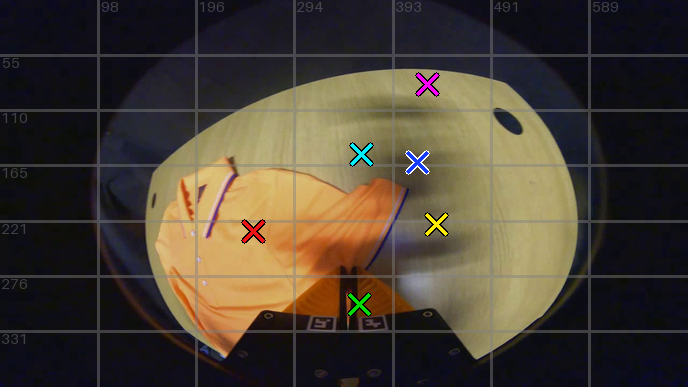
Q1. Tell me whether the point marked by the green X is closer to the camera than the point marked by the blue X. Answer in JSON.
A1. {"result": true}

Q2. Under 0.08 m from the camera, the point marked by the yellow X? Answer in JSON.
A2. {"result": false}

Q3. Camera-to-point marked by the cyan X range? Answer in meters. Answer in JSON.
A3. {"result_m": 0.169}

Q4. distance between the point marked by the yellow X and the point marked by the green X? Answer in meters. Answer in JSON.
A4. {"result_m": 0.097}

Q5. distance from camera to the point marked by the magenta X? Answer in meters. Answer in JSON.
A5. {"result_m": 0.180}

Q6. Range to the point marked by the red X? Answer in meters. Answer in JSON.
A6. {"result_m": 0.171}

